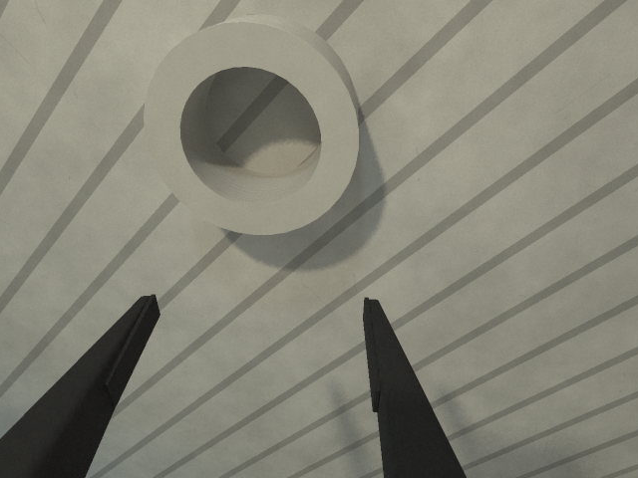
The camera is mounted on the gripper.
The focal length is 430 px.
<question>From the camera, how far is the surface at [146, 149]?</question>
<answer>Estimated at 11.3 in.</answer>
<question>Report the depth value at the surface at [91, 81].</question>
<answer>About 10.5 in.</answer>
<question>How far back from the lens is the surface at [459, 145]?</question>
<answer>Close to 10.7 in.</answer>
